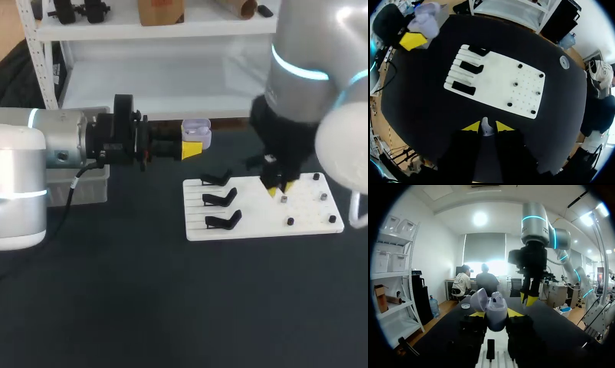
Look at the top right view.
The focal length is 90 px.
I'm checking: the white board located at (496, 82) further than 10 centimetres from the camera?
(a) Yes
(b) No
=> a
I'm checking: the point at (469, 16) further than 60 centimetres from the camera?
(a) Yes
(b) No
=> b
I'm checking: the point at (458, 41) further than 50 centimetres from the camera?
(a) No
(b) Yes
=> a
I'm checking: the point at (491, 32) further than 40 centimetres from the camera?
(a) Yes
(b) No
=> b
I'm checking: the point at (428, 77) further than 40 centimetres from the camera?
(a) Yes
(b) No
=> b
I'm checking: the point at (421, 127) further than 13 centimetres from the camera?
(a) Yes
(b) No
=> a
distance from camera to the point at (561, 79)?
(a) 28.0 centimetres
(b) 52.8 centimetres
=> a
